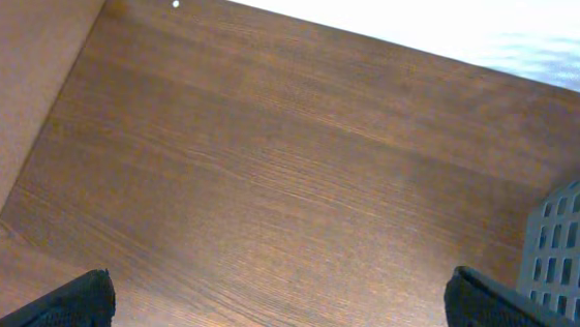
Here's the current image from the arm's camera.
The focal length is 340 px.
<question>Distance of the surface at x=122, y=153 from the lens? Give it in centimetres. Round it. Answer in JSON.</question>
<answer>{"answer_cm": 45}</answer>
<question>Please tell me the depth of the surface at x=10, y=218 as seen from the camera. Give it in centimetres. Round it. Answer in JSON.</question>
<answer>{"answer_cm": 44}</answer>
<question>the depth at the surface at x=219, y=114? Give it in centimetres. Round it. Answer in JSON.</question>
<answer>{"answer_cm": 46}</answer>
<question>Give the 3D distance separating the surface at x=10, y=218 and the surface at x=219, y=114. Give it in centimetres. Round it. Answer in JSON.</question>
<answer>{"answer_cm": 31}</answer>
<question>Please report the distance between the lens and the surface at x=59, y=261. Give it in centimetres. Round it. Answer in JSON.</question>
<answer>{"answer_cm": 42}</answer>
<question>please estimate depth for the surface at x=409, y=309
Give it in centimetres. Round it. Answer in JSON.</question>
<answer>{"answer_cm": 40}</answer>
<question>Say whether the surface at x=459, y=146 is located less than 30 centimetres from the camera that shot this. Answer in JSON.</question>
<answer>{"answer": false}</answer>
